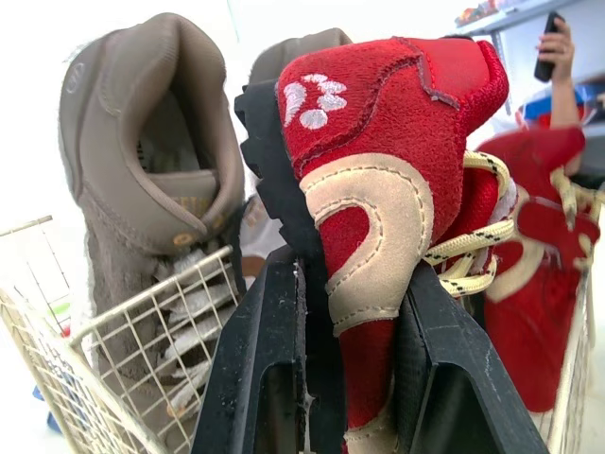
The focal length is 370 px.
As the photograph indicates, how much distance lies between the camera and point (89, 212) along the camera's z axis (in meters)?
0.157

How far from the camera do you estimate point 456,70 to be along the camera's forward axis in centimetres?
8.1

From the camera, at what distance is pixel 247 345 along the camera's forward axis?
62 mm

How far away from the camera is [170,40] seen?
153 millimetres

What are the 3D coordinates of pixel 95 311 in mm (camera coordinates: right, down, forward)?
(-93, 39, 165)

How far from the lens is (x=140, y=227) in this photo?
0.153 meters

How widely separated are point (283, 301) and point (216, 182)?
0.129 m

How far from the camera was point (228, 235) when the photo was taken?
0.192 m

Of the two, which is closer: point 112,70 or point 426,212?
point 426,212

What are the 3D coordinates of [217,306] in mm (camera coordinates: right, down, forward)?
(-44, 42, 188)

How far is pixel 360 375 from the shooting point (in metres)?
0.073

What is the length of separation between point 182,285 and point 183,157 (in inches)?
2.54

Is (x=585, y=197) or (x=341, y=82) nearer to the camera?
(x=341, y=82)

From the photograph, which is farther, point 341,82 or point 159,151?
point 159,151

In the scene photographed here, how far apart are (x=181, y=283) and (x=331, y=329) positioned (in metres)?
0.116

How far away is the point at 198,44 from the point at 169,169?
59 millimetres

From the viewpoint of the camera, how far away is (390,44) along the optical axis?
3.17 inches

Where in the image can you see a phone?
(544, 69)
